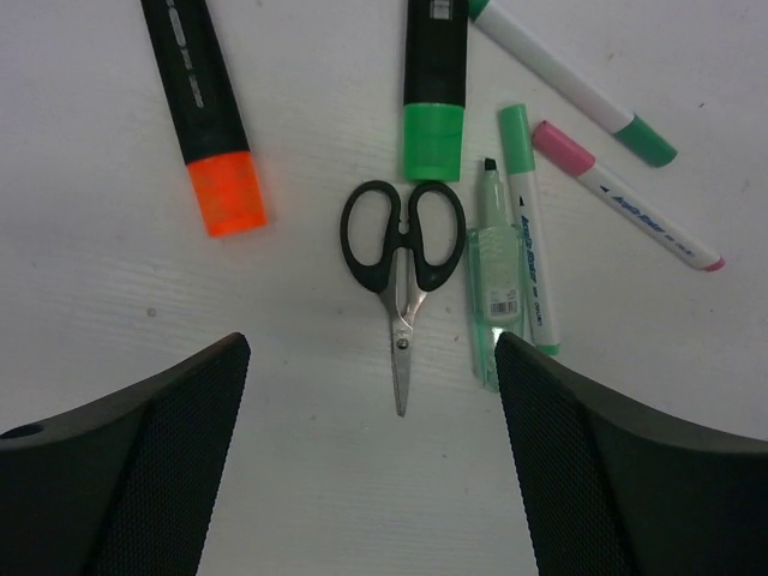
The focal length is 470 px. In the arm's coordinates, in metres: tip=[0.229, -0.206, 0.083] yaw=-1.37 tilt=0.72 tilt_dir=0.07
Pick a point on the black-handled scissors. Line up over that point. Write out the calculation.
Black-handled scissors: at (377, 276)
Where the gripper would land: (352, 320)
Offset right in the picture: about 0.012 m
Offset up in the picture: about 0.022 m
Picture right, in the arm's axes = (cos(yaw), sin(yaw)) = (cos(-1.37), sin(-1.37)) = (0.199, -0.980)
Picture up, in the arm's axes = (-sin(yaw), cos(yaw)) = (0.980, 0.199)
Move = offset right * picture right + offset up * picture up = 0.012 * (0.199, -0.980) + 0.022 * (0.980, 0.199) = (0.024, -0.007) m
Goal = tip + move = (0.229, -0.206) + (0.024, -0.007) = (0.253, -0.213) m
Distance to move = sqrt(0.024^2 + (-0.007)^2) = 0.025 m
Lined up before moving (within 0.02 m)? 0.025 >= 0.02, so no
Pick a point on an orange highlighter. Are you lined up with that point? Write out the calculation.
Orange highlighter: at (187, 53)
Where the gripper would land: (352, 320)
Offset right in the picture: about -0.066 m
Offset up in the picture: about 0.112 m
Picture right, in the arm's axes = (cos(yaw), sin(yaw)) = (cos(-1.37), sin(-1.37)) = (0.199, -0.980)
Picture up, in the arm's axes = (-sin(yaw), cos(yaw)) = (0.980, 0.199)
Move = offset right * picture right + offset up * picture up = -0.066 * (0.199, -0.980) + 0.112 * (0.980, 0.199) = (0.097, 0.087) m
Goal = tip + move = (0.229, -0.206) + (0.097, 0.087) = (0.326, -0.119) m
Distance to move = sqrt(0.097^2 + 0.087^2) = 0.130 m
Lined up (within 0.02 m)? 0.130 >= 0.02, so no
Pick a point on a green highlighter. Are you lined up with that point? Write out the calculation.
Green highlighter: at (497, 267)
Where the gripper would land: (352, 320)
Offset right in the picture: about 0.068 m
Offset up in the picture: about 0.027 m
Picture right, in the arm's axes = (cos(yaw), sin(yaw)) = (cos(-1.37), sin(-1.37)) = (0.199, -0.980)
Picture up, in the arm's axes = (-sin(yaw), cos(yaw)) = (0.980, 0.199)
Move = offset right * picture right + offset up * picture up = 0.068 * (0.199, -0.980) + 0.027 * (0.980, 0.199) = (0.040, -0.061) m
Goal = tip + move = (0.229, -0.206) + (0.040, -0.061) = (0.269, -0.267) m
Distance to move = sqrt(0.040^2 + (-0.061)^2) = 0.073 m
Lined up (within 0.02 m)? 0.073 >= 0.02, so no
